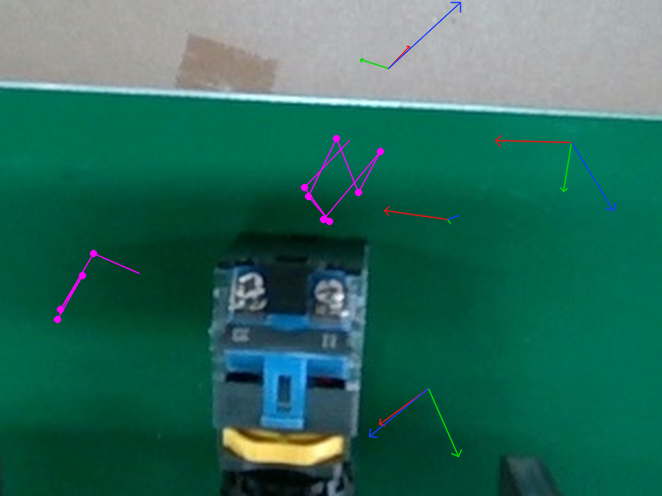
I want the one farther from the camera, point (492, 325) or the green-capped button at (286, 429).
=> The farther one is point (492, 325).
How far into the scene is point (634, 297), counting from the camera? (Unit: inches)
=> Roughly 7.5 inches from the viewpoint.
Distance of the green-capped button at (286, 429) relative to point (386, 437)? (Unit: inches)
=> It comes to 1.7 inches.
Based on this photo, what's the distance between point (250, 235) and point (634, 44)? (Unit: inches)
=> Roughly 5.4 inches in a straight line.
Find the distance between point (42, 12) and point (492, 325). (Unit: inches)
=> I'd say 6.6 inches.
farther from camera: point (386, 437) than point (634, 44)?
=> No
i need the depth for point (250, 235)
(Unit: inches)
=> It's 7.5 inches away.
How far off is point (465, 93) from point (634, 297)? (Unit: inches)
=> My estimate is 3.5 inches.
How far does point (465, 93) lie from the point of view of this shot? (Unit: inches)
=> That's 10.0 inches.
